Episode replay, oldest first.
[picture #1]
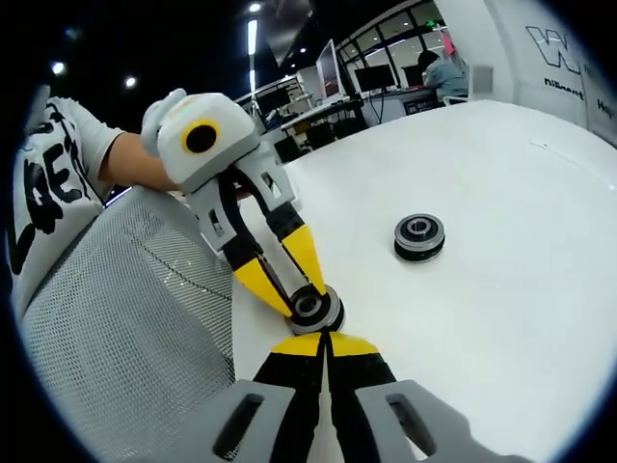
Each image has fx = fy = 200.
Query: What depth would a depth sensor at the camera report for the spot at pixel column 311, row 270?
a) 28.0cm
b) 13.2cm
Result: b
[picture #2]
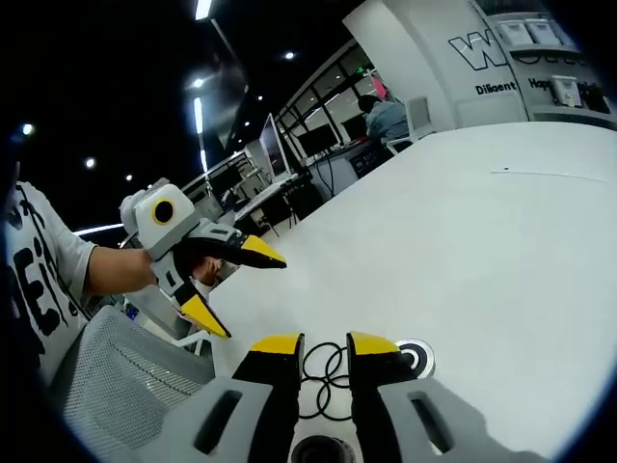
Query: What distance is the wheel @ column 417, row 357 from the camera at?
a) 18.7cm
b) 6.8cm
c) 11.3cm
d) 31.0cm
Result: c
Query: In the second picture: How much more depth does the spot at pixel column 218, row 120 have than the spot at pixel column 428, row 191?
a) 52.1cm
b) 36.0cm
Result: b
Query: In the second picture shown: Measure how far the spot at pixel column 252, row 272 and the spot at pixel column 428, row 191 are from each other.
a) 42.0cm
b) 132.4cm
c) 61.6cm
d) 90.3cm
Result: a
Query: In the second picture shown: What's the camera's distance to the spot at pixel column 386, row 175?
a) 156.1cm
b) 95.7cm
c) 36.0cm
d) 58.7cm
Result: d
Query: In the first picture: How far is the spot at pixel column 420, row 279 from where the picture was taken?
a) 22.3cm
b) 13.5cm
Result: b
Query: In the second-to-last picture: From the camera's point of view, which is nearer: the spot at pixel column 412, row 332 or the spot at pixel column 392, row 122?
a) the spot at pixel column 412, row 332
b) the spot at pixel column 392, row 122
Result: a
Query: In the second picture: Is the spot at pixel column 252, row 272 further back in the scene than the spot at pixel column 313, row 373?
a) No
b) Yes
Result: b
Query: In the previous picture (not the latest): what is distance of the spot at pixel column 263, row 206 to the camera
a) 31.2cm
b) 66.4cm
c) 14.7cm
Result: c
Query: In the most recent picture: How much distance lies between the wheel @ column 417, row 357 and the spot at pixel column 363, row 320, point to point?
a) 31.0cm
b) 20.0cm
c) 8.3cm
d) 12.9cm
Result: c
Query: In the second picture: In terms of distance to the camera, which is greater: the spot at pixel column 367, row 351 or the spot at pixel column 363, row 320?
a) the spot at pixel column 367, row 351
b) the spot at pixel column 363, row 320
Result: b
